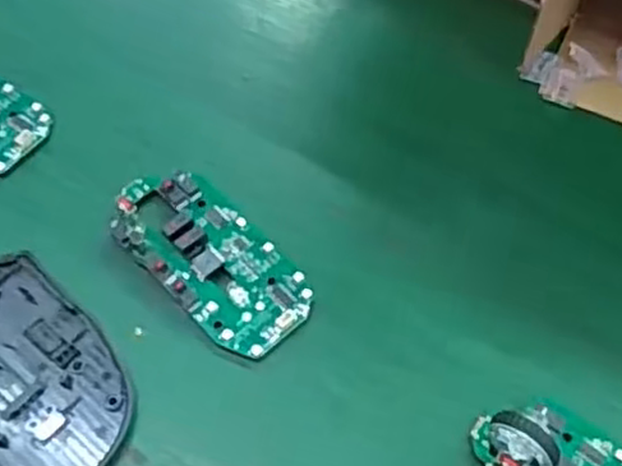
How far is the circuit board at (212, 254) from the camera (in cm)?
32.8
